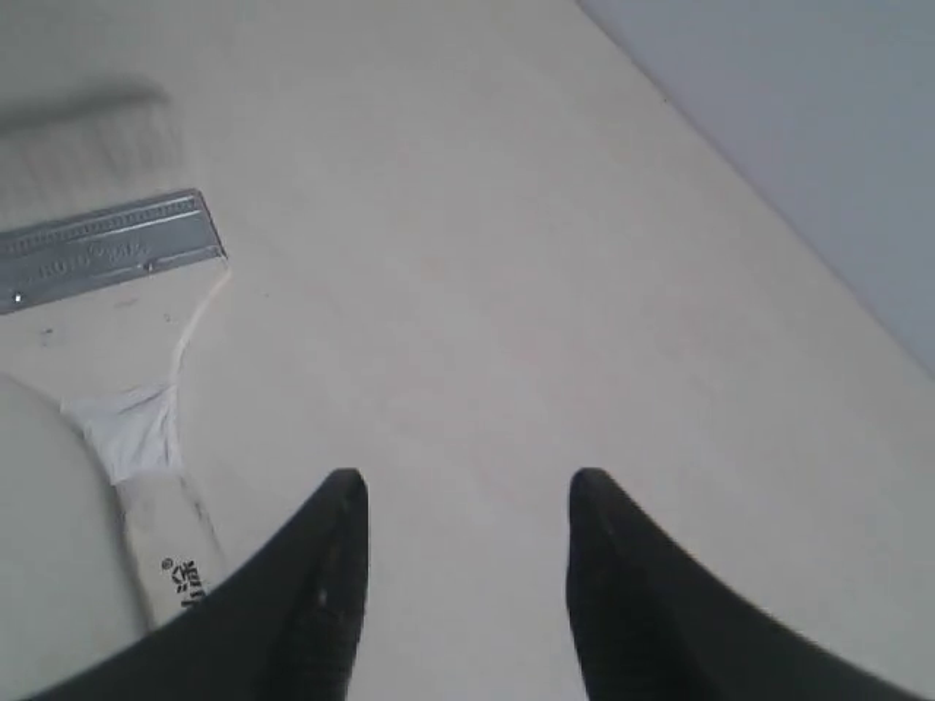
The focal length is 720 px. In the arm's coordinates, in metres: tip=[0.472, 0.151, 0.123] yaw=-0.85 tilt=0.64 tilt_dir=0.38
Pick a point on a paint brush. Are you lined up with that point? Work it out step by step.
Paint brush: at (108, 254)
Spot straight below the gripper: (357, 509)
Error right in the picture: about -0.090 m
Error up in the picture: about 0.084 m
Picture right, in the arm's axes = (cos(yaw), sin(yaw)) = (cos(-0.85), sin(-0.85)) = (0.660, -0.751)
Picture up, in the arm's axes = (-sin(yaw), cos(yaw)) = (0.751, 0.660)
Move = error right * picture right + error up * picture up = -0.090 * (0.660, -0.751) + 0.084 * (0.751, 0.660) = (0.004, 0.123) m
New position = tip + move = (0.472, 0.151) + (0.004, 0.123) = (0.476, 0.274) m
Length of the move = sqrt(0.004^2 + 0.123^2) = 0.123 m
Lined up (within 0.02 m)? 0.123 >= 0.02, so no
